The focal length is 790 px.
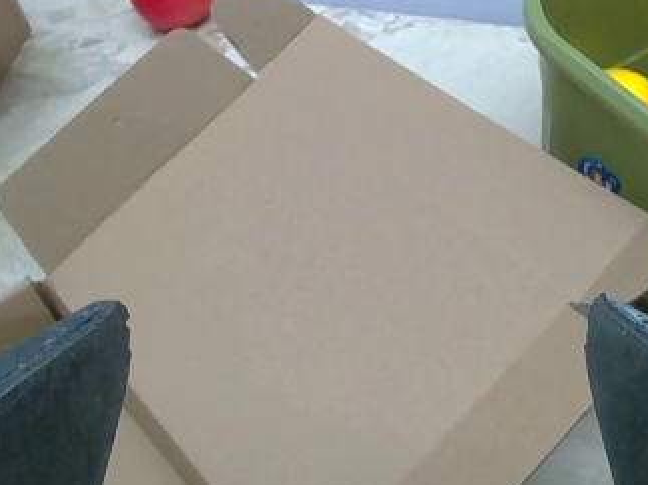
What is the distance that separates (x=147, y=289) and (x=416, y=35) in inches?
14.14

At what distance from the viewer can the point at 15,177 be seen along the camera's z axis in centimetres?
48.3

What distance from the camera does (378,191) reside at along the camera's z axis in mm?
439

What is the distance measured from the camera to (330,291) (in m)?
0.416

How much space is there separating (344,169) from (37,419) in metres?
0.354

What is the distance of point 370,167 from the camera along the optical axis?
44.9cm

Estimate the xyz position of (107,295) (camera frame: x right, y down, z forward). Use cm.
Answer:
(-12.4, 3.0, 46.1)

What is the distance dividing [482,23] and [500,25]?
0.016 metres

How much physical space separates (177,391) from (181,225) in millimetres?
103

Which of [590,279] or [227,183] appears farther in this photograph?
[227,183]

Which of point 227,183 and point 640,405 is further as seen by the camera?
point 227,183

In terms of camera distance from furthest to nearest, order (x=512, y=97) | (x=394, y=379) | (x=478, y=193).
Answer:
(x=512, y=97) → (x=478, y=193) → (x=394, y=379)

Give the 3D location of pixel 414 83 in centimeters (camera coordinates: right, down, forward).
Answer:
(5.4, -9.6, 46.9)

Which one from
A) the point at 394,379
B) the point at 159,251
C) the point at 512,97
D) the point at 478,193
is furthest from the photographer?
the point at 512,97

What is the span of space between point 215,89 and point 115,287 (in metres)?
0.140

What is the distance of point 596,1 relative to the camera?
0.477 metres

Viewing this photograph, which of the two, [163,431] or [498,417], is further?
[163,431]

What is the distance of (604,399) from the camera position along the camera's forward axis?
136mm

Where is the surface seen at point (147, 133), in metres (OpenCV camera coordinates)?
(-0.109, -0.068, 0.493)

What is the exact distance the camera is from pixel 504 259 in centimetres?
39.4

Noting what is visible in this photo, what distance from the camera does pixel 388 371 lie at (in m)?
0.384

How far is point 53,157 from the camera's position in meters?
0.483

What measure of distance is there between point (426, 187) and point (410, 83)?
7.7 centimetres
